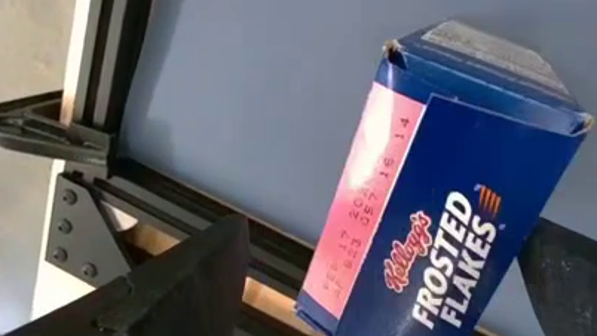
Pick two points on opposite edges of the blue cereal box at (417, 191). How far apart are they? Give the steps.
Physical size ≈ 3.7 cm
Opposite edges: (347, 163), (526, 235)
Size in pixels = √((526 − 347)² + (235 − 163)²) = 193 px
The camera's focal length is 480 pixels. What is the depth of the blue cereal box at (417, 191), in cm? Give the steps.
Distance from the camera = focal length × physical size ÷ size in pixels = 480 × 3.7 ÷ 193 = 9.2 cm
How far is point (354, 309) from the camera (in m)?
0.101
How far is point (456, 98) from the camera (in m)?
0.085
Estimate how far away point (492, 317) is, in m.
0.229
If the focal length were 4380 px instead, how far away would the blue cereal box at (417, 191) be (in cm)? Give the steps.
Distance from the camera = focal length × physical size ÷ size in pixels = 4380 × 3.7 ÷ 193 = 84.0 cm
